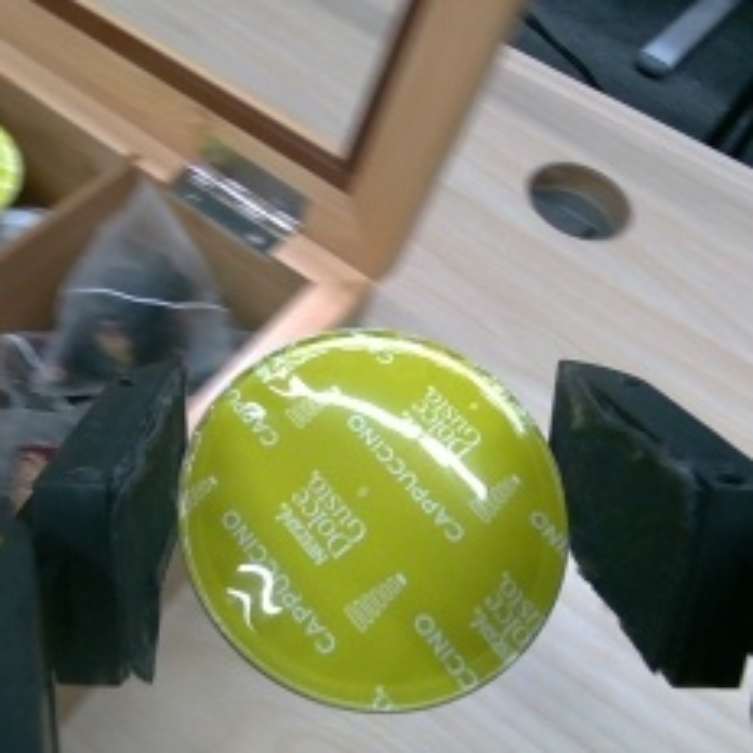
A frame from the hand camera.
<question>Tell me the width of the yellow-green disc at [371, 504] in the real world. [cm] Leave out the unit.</question>
<answer>5</answer>
